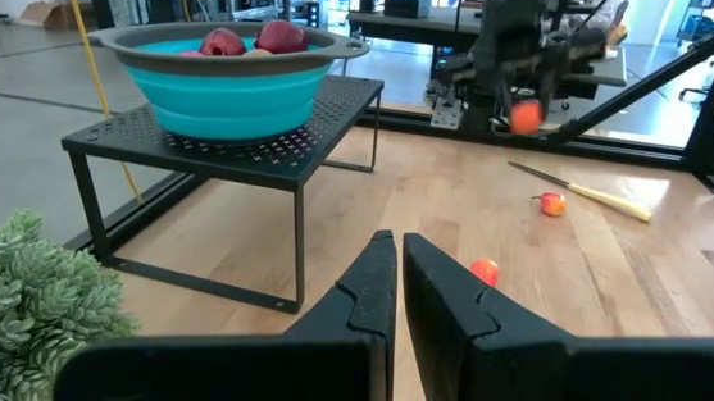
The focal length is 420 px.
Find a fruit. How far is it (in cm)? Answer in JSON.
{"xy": [223, 44], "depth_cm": 39.7}
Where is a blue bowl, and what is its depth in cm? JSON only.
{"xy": [227, 99], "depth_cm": 30.7}
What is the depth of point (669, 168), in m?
0.69
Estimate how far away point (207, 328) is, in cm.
34.3
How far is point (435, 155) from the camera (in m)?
0.69
